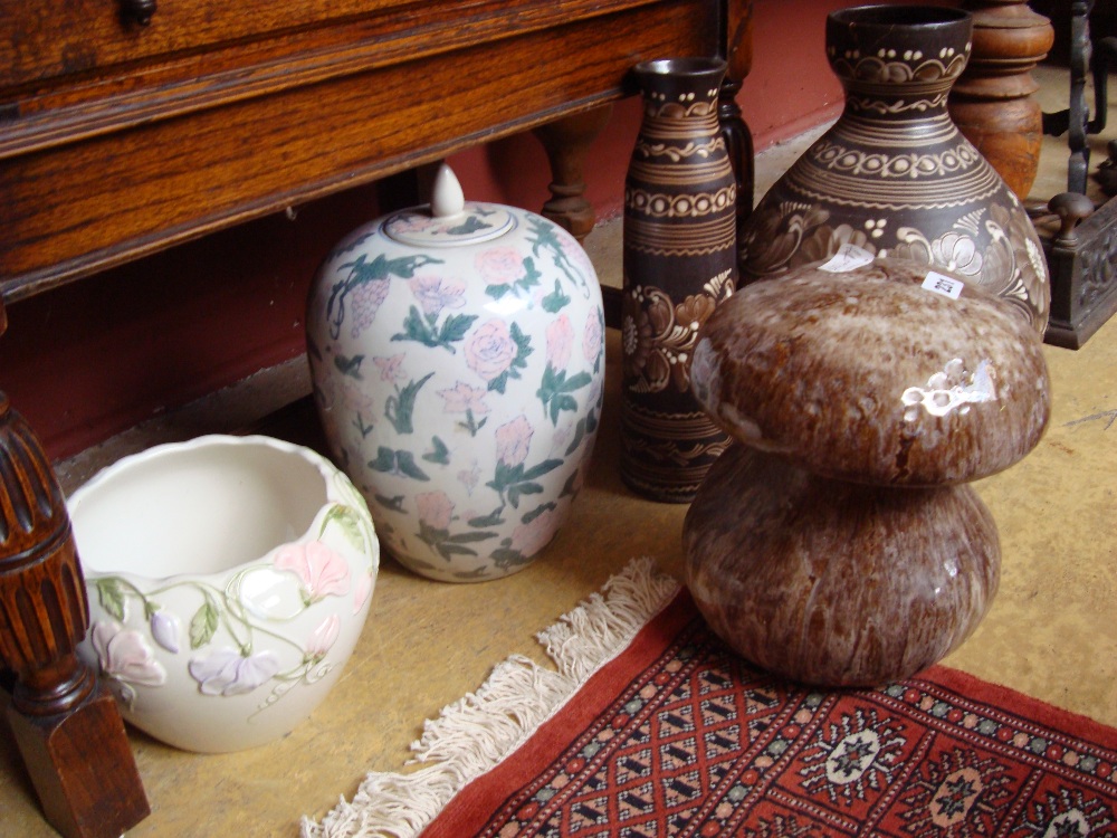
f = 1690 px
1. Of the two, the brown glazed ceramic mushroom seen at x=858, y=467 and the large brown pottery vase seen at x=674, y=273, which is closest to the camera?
brown glazed ceramic mushroom
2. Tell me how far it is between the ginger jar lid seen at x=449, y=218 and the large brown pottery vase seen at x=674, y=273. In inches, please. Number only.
7.7
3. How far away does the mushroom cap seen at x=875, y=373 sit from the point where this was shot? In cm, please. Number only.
110.0
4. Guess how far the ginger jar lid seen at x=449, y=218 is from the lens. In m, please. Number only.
1.288
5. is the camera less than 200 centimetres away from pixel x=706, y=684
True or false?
true
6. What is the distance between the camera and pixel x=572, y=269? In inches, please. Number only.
50.4
